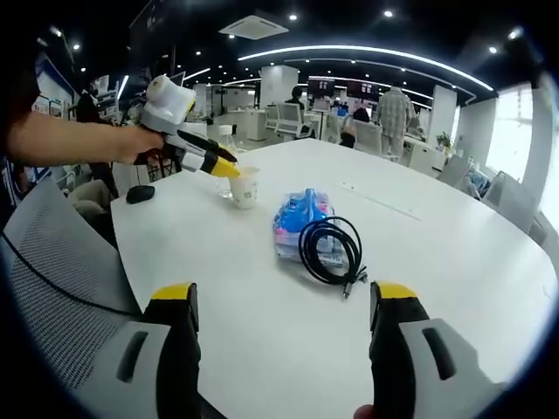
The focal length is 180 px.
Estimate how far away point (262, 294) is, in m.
0.237
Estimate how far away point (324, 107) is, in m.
3.336
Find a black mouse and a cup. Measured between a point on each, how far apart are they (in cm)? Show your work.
Black mouse: pixel (142, 192), depth ≈ 41.3 cm
Cup: pixel (243, 185), depth ≈ 38.1 cm
Offset across the image ≈ 31.6 cm
Depth offset = 41.3 - 38.1 = 3.2 cm
Straight-line distance = √(offset across the image² + depth offset²) = √(31.6² + 3.2²) = 31.8 cm
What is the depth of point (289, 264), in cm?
28.9
